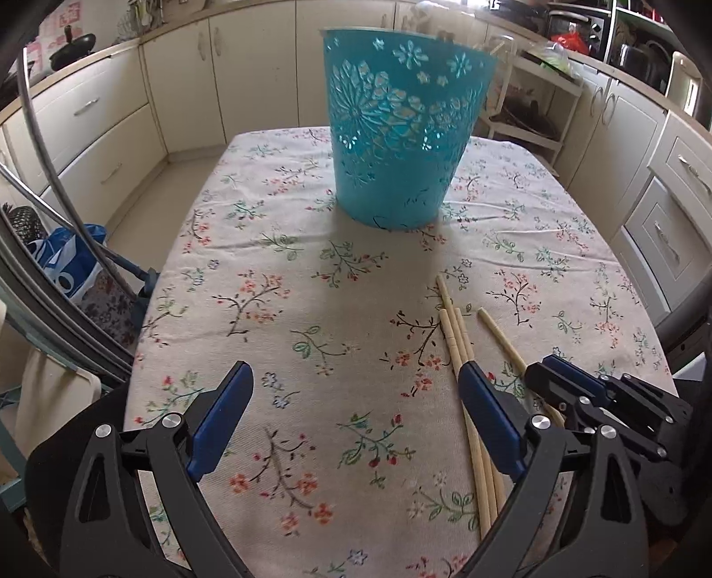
please estimate depth for point (337, 114)
Report lengths in cm. Just the number.
Answer:
16.6
please estimate depth for point (252, 72)
Report lengths in cm. Just the number.
Answer:
82.0
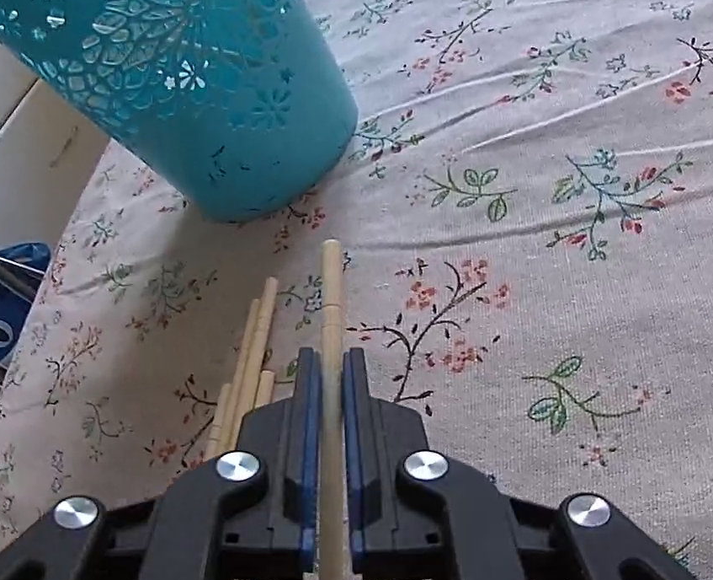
please estimate depth for point (273, 460)
Report lengths in cm. Just the number.
Answer:
8.4
please estimate depth for point (219, 64)
Report lengths in cm. Just the number.
Answer:
17.9
